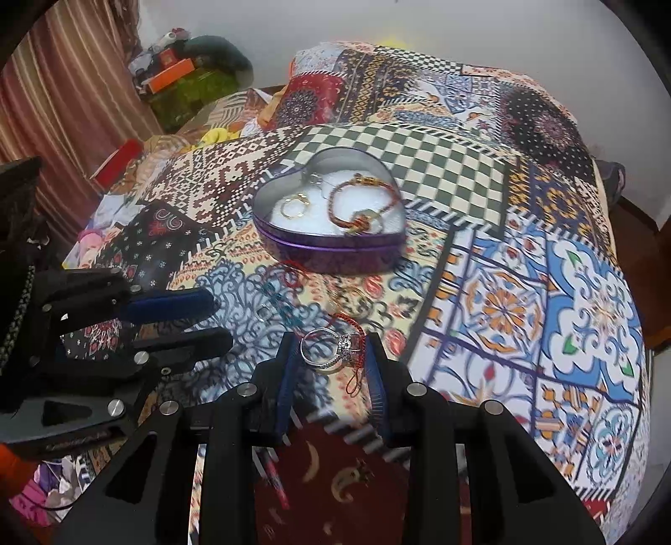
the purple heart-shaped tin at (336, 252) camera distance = 145 millimetres
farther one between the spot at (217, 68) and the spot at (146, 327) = The spot at (217, 68)
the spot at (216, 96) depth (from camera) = 1211 millimetres
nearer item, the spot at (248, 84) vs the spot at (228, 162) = The spot at (228, 162)
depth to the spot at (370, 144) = 223 millimetres
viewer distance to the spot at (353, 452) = 96 millimetres
